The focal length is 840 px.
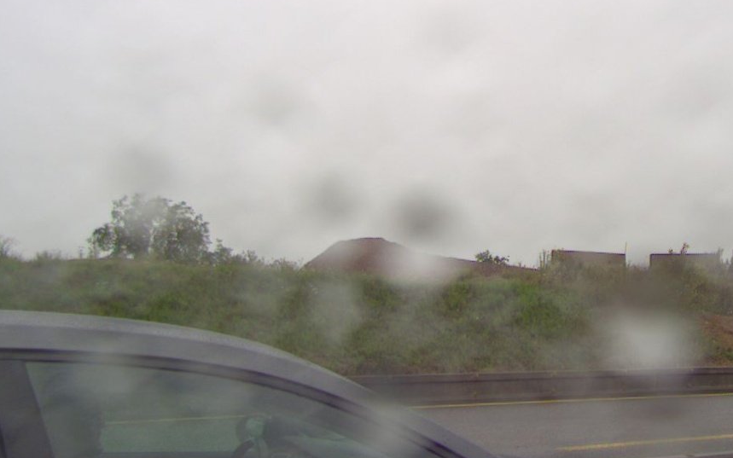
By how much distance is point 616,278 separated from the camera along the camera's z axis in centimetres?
2669

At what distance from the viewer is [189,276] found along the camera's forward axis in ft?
69.1

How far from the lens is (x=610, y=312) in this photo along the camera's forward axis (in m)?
24.0

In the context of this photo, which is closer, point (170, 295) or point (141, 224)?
point (170, 295)

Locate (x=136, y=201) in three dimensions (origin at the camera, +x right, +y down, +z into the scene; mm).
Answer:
(-17374, -1872, 66881)

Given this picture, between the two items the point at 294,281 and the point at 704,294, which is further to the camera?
the point at 704,294

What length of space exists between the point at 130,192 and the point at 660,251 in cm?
4581

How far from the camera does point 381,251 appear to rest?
38.7 m

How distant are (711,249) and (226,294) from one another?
2089 centimetres

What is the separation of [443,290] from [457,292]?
443 millimetres

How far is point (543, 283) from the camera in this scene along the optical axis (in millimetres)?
25220

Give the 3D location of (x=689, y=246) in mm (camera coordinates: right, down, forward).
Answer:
(13697, 682, 34435)

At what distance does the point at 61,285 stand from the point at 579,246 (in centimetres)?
2029

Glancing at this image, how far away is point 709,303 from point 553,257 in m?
5.32

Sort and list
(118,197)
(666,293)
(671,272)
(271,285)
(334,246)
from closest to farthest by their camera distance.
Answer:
1. (271,285)
2. (666,293)
3. (671,272)
4. (334,246)
5. (118,197)

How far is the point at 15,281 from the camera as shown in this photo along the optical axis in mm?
19238

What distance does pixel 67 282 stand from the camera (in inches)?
769

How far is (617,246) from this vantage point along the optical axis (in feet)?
110

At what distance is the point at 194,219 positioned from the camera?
69381mm

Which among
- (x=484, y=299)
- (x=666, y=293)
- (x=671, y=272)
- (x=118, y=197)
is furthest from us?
(x=118, y=197)

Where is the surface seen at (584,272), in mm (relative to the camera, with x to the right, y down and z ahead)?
(7357, 1386, 27557)

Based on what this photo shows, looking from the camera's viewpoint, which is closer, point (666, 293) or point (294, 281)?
point (294, 281)

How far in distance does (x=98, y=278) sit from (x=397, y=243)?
2091 centimetres
